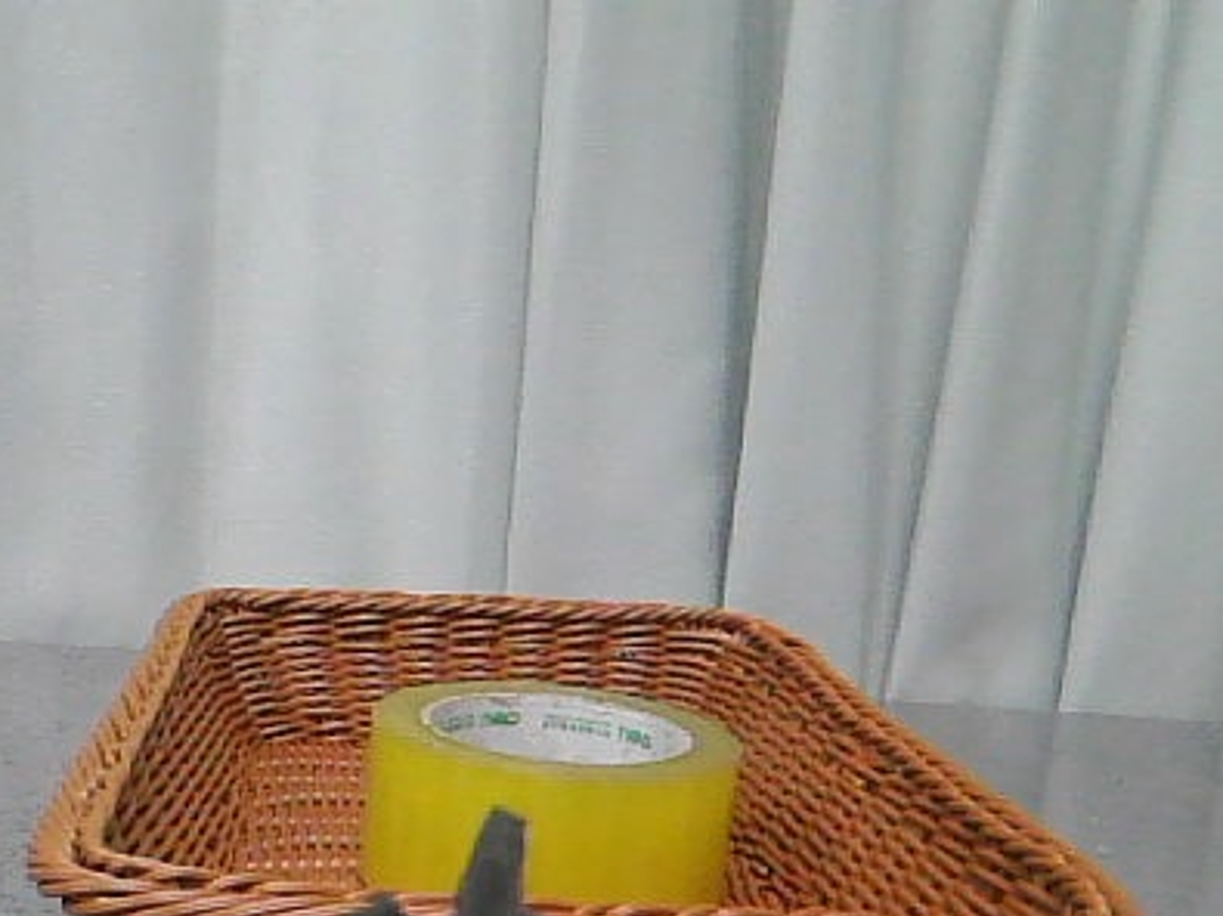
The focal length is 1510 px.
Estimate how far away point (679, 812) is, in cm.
41.3
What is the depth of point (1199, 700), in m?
0.829
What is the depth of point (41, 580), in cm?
78.4
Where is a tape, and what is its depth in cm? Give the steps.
Position in the image: (620, 781)
Endpoints: (370, 780), (732, 803)
Apparent size = sqrt((732 - 370)**2 + (803 - 780)**2) = 363 px
Physical size ~ 10.3 cm
Distance from the camera = focal length * physical size / apparent size = 1510 * 10.3 / 363 = 42.8 cm
